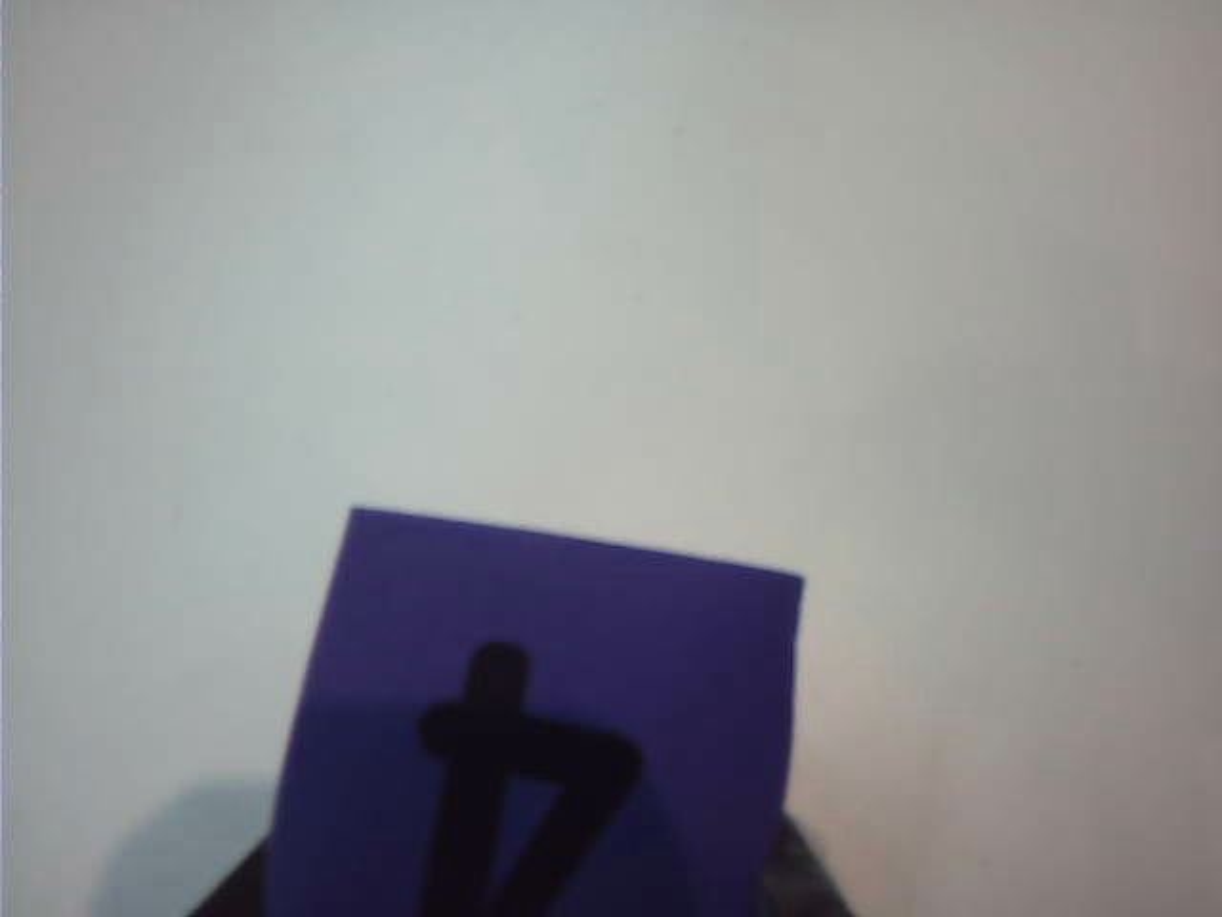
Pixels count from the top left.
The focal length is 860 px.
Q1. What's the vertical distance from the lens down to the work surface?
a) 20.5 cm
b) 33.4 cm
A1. a)

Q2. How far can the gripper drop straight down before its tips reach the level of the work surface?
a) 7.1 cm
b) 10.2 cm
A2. b)

